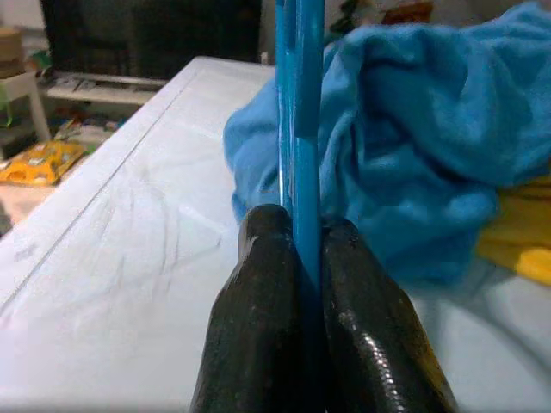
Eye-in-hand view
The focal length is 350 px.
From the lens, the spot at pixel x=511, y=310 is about 195 millimeters away.
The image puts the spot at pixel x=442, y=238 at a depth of 194 millimeters.
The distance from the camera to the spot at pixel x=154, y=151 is 318 millimeters.
